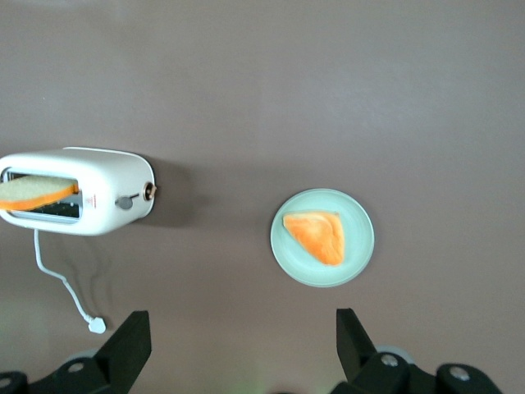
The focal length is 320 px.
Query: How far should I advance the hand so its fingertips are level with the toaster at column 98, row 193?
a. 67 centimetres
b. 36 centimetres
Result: b. 36 centimetres
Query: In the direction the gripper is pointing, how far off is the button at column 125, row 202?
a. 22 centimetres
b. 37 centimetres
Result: b. 37 centimetres
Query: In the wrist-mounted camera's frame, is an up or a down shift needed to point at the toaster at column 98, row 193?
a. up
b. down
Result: a. up
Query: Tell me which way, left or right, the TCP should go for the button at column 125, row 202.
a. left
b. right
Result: a. left
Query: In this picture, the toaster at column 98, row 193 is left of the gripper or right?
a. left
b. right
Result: a. left
